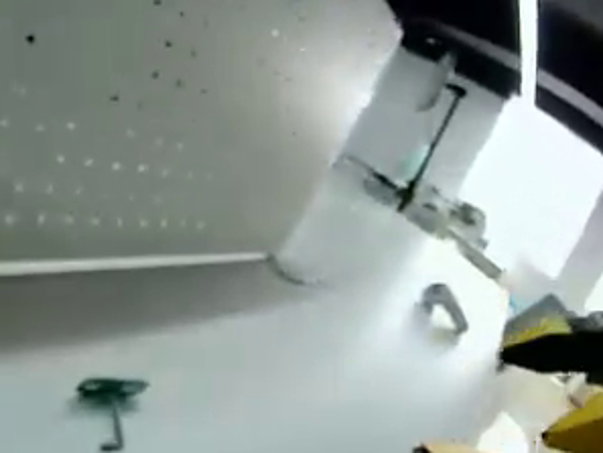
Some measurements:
1. Is the spot at (370, 413) less than 0.7 m from the camera?
[A] No
[B] Yes
B
2. Is the spot at (264, 102) less than 0.2 m from the camera?
[A] Yes
[B] No
B
3. Is the small metal bracket at (447, 301) less than 1 m from the camera?
[A] No
[B] Yes
B
4. Is the white stand at (98, 124) less than 0.2 m from the camera?
[A] No
[B] Yes
A
5. Is the spot at (43, 55) less than 0.1 m from the camera?
[A] No
[B] Yes
A
6. Is the spot at (173, 429) less than 0.2 m from the camera?
[A] Yes
[B] No
B
